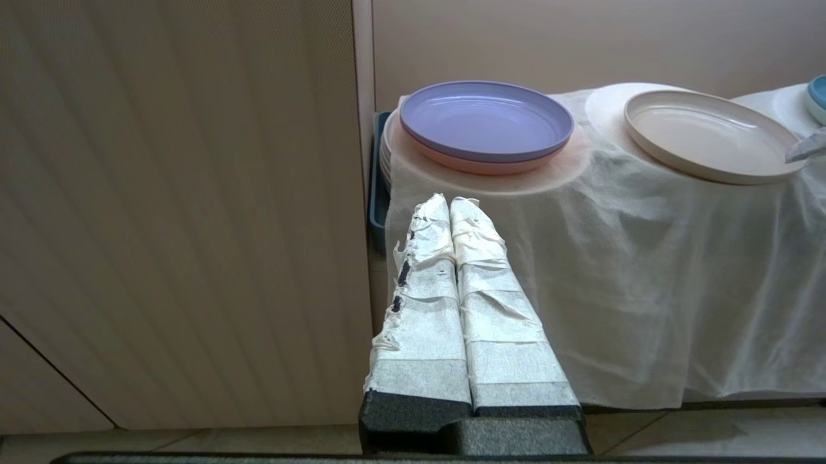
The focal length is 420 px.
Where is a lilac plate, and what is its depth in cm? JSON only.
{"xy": [486, 121], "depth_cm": 50.3}
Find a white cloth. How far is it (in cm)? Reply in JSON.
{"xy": [669, 261], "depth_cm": 44.7}
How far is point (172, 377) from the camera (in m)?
0.541
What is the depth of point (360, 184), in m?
0.344
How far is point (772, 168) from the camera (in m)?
0.461
